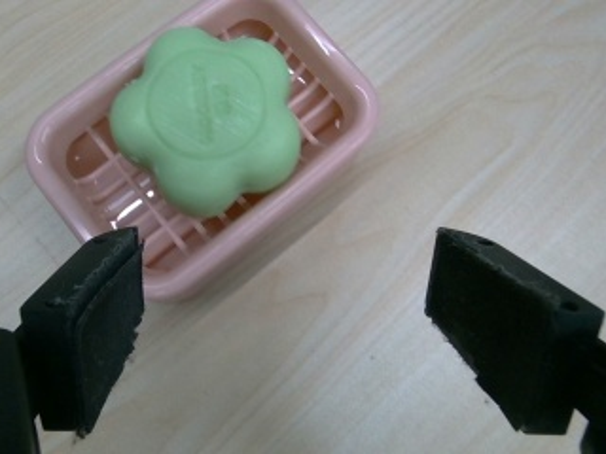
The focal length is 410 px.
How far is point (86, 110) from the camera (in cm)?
15.8
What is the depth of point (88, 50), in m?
0.19
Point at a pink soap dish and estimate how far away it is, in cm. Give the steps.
Location: (103, 195)
Edge pixels: (78, 235), (326, 36)
Size in pixels = √((326 − 78)² + (235 − 36)²) = 318 px
Actual size ≈ 12.2 cm
Distance = focal length × actual size ÷ size in pixels = 410 × 12.2 ÷ 318 = 15.7 cm
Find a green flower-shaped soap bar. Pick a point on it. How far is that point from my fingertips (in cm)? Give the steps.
Where the fingertips would meet: pixel (285, 254), depth ≈ 11.4 cm
Green flower-shaped soap bar: pixel (203, 122), depth ≈ 13.2 cm
Forward = object depth − fingertip depth = 13.2 − 11.4 = 1.8 cm
Right of the fingertips ≈ -2.5 cm
Down from the fingertips ≈ -4.1 cm
Distance = √(forward² + right² + down²) = √(1.8² + (-2.5)² + (-4.1)²) = 5.1 cm
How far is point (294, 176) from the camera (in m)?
0.15
